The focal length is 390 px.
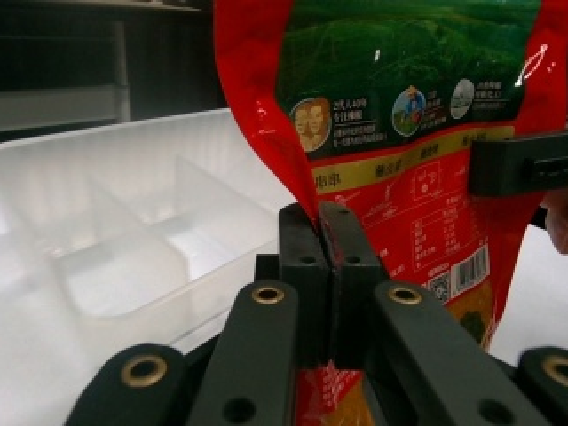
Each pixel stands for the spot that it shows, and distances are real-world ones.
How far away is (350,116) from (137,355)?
95 mm

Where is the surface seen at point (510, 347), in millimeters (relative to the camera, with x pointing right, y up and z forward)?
(165, -98, 283)

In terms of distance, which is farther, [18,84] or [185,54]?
[185,54]

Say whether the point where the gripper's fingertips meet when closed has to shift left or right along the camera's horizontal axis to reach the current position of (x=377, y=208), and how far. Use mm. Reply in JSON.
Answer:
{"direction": "right", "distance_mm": 24}

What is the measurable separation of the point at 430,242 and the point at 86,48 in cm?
181.4

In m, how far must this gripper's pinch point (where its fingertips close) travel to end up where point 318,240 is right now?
0.023

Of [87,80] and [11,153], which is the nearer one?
[11,153]

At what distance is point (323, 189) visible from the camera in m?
0.112

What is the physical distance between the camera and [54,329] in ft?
0.773

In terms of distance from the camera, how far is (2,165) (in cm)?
23.6

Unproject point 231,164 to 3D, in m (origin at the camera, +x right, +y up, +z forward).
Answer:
(-0.054, 0.051, 0.399)

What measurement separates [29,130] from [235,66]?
6.151ft

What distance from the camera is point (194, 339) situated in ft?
0.809

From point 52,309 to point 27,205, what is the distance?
0.074 m

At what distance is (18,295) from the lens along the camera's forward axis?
0.832 ft

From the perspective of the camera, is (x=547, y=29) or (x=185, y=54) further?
(x=185, y=54)

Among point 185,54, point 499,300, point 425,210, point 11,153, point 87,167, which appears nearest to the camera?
point 425,210

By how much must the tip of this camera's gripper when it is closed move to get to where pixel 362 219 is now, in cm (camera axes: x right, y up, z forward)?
(1.8, 0.6, 1.1)

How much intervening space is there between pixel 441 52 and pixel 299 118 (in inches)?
2.41

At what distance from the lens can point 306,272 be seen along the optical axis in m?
0.078

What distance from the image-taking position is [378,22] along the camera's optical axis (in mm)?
120

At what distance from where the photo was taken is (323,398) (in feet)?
0.336

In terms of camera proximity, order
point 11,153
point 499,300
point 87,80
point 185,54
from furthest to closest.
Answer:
1. point 185,54
2. point 87,80
3. point 11,153
4. point 499,300

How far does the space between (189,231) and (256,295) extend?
28.5 cm

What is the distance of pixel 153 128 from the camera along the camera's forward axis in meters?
0.317

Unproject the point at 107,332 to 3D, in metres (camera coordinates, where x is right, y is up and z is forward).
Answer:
(-0.090, -0.061, 0.193)

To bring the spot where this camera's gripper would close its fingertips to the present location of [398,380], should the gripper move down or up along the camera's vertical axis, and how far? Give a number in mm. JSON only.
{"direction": "down", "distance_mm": 20}
